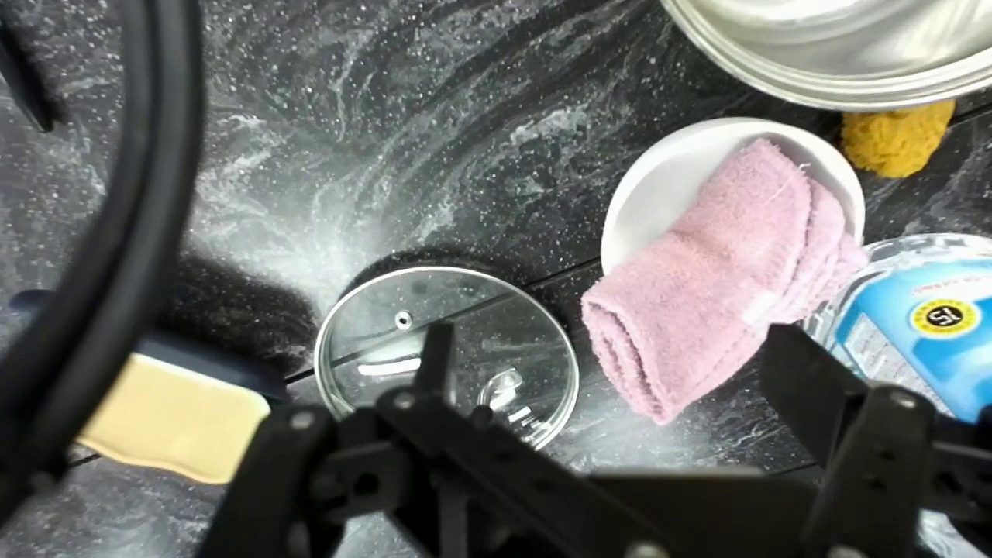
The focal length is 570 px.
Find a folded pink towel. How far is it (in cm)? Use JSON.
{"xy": [697, 286], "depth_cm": 28.0}
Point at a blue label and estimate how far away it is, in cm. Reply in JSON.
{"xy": [929, 332], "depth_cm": 25.6}
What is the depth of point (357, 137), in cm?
29.9
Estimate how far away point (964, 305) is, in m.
0.255
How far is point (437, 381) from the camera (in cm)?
12.5
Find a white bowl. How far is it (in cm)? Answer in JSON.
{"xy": [652, 193], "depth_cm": 28.9}
